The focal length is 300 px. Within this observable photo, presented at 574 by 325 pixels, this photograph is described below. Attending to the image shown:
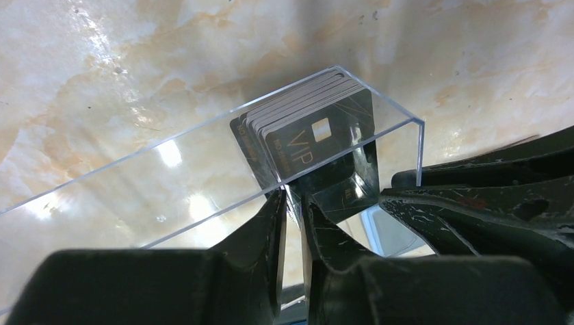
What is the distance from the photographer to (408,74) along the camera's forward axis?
0.546 ft

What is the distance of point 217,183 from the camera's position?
20.0cm

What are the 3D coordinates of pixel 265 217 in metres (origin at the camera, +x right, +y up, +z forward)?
(-0.008, -0.020, 0.107)

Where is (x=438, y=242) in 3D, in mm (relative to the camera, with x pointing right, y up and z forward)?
(72, -38, 139)

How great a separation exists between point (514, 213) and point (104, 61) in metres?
0.17

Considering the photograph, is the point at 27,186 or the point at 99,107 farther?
the point at 27,186

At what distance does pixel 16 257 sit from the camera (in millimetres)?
218

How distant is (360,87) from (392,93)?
47 mm

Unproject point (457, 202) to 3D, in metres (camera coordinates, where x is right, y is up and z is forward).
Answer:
(0.065, -0.015, 0.111)

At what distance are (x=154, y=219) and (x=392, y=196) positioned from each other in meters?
0.16

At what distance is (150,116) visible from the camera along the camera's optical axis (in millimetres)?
159

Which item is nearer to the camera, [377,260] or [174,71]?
[377,260]

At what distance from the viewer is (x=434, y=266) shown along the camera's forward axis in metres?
0.03

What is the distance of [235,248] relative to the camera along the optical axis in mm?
78

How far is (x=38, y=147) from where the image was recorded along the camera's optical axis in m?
0.16

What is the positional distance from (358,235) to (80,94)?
0.23 metres

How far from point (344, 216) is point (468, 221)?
0.226ft

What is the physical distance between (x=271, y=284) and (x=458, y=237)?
0.09 metres

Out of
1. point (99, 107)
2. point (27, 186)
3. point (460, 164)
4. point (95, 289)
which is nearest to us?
point (95, 289)

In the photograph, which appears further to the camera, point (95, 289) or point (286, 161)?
point (286, 161)

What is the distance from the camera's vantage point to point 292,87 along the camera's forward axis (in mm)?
153

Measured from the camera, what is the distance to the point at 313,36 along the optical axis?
0.14 metres

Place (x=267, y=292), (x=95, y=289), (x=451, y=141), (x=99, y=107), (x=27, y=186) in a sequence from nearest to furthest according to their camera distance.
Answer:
(x=95, y=289) → (x=267, y=292) → (x=99, y=107) → (x=27, y=186) → (x=451, y=141)
